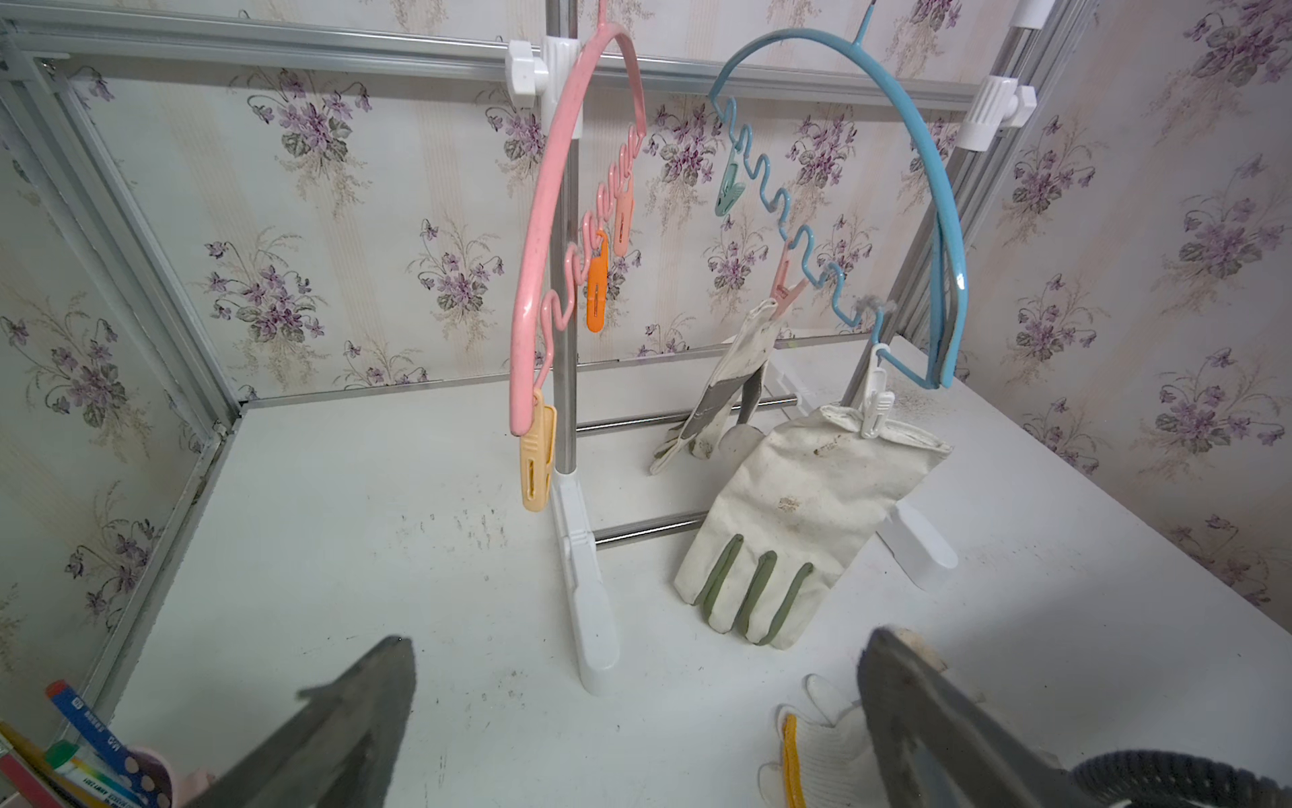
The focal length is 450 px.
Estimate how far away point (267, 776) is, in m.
0.062
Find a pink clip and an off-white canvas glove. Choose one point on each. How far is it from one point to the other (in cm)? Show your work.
Pink clip: at (787, 295), depth ≈ 43.9 cm
Off-white canvas glove: at (809, 495), depth ≈ 41.2 cm
Offset across the image ≈ 17.6 cm
Depth offset = 43.9 − 41.2 = 2.7 cm
Total distance = √(offset across the image² + depth offset²) = √(17.6² + 2.7²) = 17.8 cm
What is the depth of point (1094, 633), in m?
0.471
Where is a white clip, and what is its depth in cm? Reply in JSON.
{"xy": [877, 399], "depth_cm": 34.7}
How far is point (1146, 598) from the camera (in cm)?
51.0
